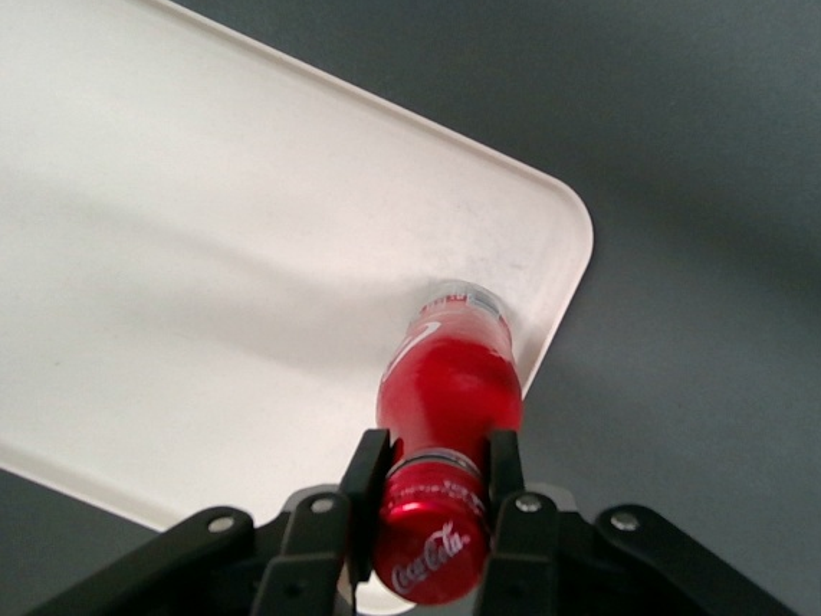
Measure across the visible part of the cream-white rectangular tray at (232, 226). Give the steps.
Real size ≈ 26.8 cm
Edges: (104, 506), (307, 66)
Size in pixels = √((307 − 104)² + (506 − 66)²) = 485 px
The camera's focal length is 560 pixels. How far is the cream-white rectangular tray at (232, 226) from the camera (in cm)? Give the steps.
Depth = focal length × real size ÷ size in pixels = 560 × 26.8 ÷ 485 = 30.9 cm
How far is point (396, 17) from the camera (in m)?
0.286
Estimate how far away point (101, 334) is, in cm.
29.8
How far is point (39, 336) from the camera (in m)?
0.297
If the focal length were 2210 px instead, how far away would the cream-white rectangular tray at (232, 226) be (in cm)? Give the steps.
Depth = focal length × real size ÷ size in pixels = 2210 × 26.8 ÷ 485 = 122.1 cm
